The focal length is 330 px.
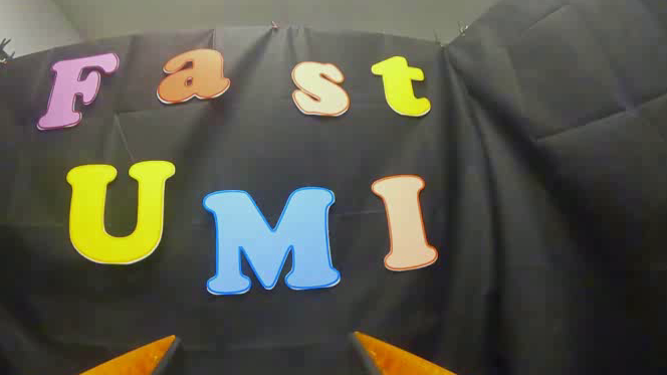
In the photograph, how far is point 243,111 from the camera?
945 mm

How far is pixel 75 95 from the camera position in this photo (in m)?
0.81

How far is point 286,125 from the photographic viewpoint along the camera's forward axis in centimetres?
96.1

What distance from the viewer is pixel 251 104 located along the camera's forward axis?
95.9cm

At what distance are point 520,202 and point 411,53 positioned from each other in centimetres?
74.2

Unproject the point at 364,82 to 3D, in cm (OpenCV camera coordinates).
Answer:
(11.8, -41.0, 108.5)

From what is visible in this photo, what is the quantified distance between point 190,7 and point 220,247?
7.285 feet

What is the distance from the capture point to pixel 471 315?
82.3 cm

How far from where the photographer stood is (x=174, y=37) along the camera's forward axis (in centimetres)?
99.6

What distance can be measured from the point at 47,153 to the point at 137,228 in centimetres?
43.4

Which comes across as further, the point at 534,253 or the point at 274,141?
the point at 274,141

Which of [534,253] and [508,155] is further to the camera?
[508,155]

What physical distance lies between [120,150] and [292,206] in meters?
0.54

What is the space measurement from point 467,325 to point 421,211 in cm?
40.7

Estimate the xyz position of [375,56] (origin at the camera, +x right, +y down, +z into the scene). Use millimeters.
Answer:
(175, -553, 1137)

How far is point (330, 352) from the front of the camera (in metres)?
0.79

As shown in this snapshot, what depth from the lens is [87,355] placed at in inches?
23.34

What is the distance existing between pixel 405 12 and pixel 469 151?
184.1cm

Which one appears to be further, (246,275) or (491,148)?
(491,148)

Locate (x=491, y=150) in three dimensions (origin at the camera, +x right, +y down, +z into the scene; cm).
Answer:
(49.2, -13.6, 93.0)

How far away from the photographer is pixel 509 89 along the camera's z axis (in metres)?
0.85
